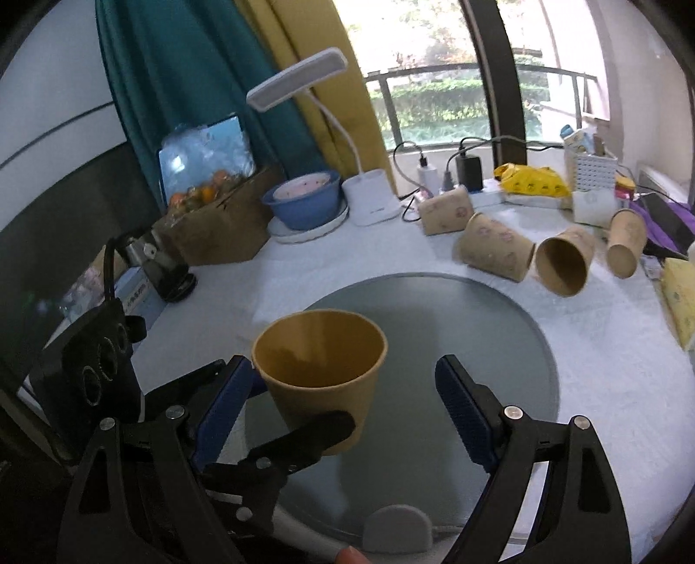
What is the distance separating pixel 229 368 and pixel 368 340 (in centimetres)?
8.3

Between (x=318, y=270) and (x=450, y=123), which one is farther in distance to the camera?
(x=450, y=123)

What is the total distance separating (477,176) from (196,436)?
530mm

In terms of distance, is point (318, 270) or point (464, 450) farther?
point (318, 270)

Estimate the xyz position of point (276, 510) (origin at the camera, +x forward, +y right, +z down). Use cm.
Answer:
(16.0, -5.7, 19.0)

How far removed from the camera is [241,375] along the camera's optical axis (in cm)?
10.2

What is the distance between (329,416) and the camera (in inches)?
4.60

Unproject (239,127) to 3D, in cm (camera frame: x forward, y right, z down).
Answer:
(52.3, -25.0, -37.6)

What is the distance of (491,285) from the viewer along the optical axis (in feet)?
0.97

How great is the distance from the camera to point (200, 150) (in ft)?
1.61

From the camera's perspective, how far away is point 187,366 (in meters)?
0.33

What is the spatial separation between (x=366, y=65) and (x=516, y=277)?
1956 mm

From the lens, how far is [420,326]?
28.1cm

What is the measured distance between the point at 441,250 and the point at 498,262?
4.46 inches

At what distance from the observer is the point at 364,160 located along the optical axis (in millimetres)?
502

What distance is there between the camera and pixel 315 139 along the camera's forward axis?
49.9 cm

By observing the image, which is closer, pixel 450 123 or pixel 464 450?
pixel 464 450

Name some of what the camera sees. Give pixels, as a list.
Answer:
- white table [608,391]
